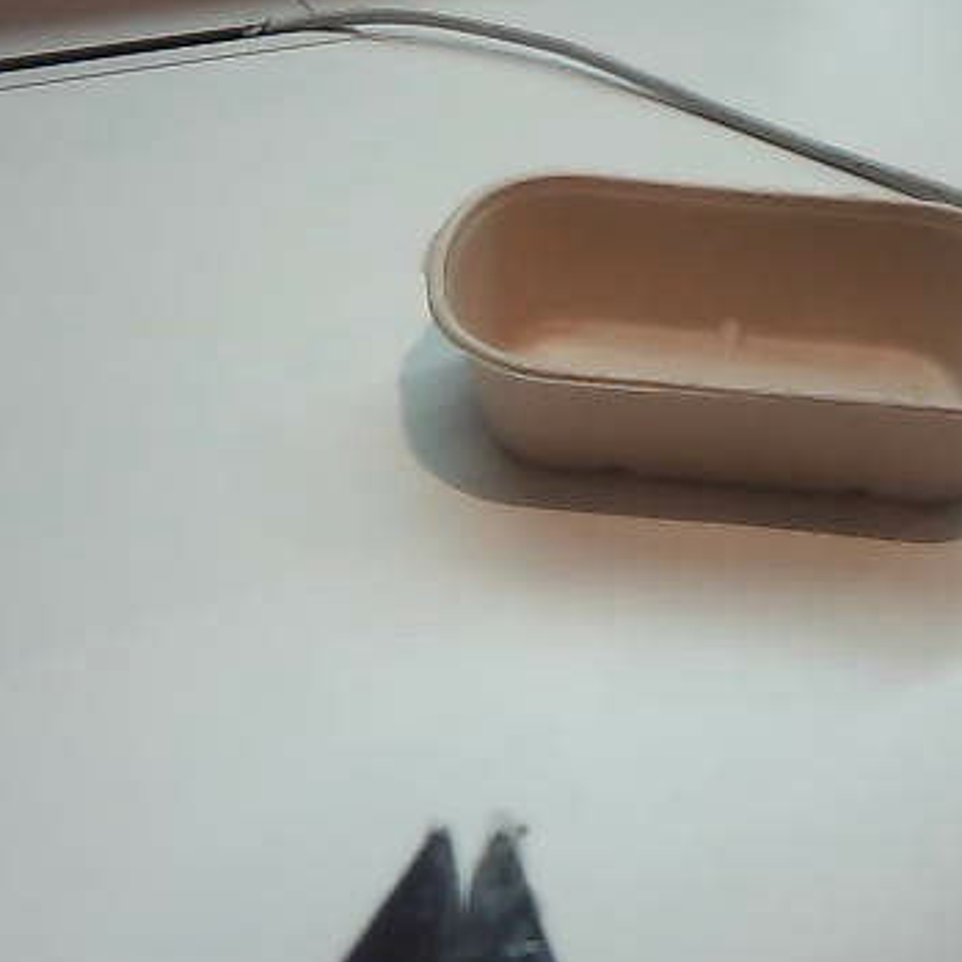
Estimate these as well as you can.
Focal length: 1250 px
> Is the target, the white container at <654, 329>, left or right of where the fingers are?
right
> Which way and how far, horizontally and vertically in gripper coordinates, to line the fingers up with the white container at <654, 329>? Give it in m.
right by 0.026 meters; down by 0.105 meters
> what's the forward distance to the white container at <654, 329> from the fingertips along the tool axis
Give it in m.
approx. 0.308 meters
